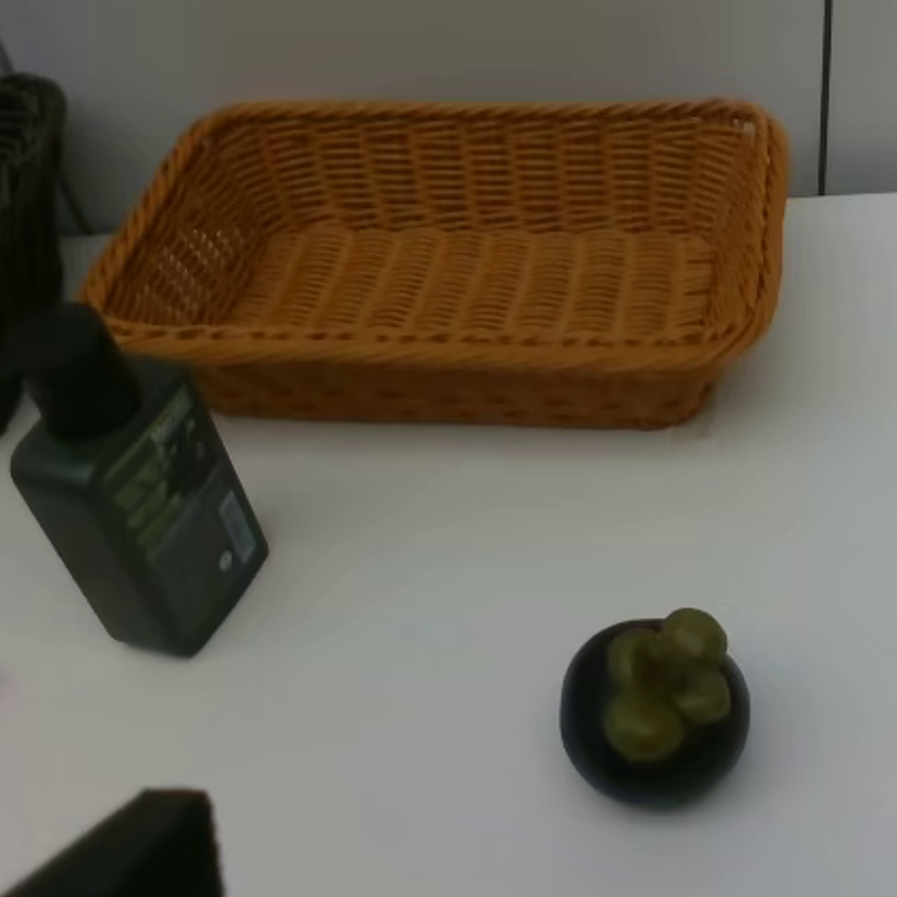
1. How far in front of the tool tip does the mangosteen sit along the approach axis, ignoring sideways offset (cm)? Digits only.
25.1
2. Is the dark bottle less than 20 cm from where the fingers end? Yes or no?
no
